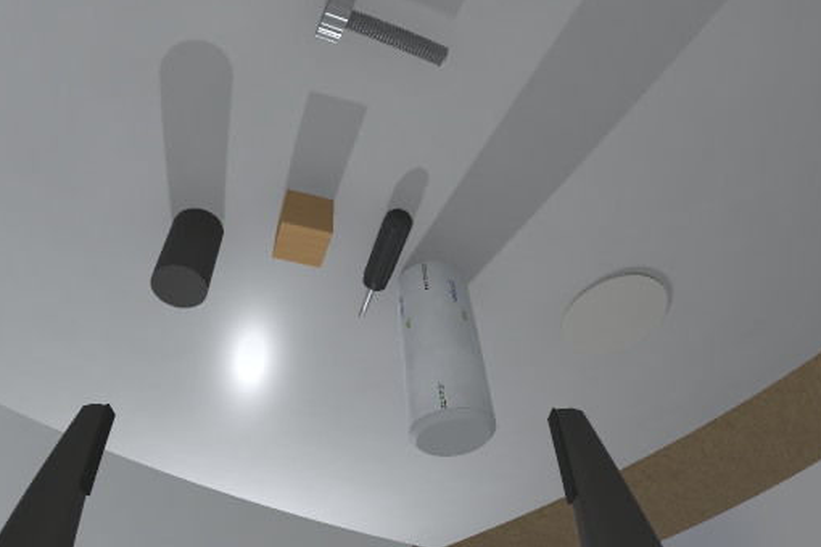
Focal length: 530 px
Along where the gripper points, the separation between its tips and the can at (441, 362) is 0.134 metres.
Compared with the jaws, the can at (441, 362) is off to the right.
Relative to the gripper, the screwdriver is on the right.
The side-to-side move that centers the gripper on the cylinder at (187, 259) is 0.100 metres left.
